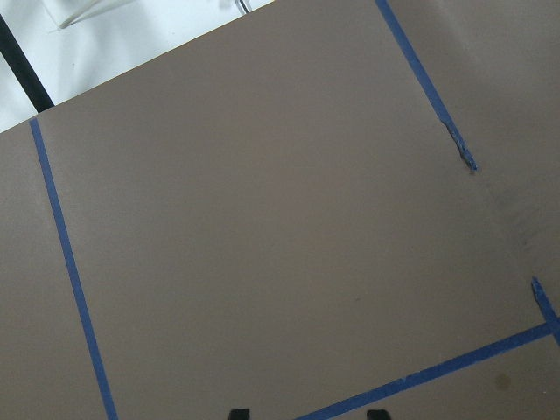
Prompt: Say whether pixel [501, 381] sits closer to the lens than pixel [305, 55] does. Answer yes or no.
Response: yes

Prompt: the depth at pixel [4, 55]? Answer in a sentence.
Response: I'd estimate 49.5 cm.

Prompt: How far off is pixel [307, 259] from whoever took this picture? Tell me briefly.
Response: Depth: 38.4 cm.

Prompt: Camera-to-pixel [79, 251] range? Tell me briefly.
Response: Close to 42.7 cm.

